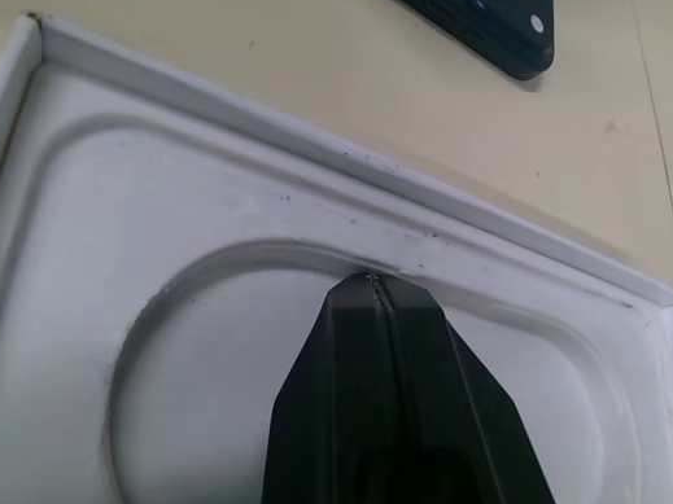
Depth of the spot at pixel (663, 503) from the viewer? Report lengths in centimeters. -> 12.8 centimeters
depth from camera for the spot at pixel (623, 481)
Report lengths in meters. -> 0.123 meters
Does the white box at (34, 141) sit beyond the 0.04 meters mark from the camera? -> yes
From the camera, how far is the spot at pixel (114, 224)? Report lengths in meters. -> 0.080 meters
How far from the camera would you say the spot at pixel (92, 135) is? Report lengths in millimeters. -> 81 millimeters
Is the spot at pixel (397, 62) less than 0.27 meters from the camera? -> yes
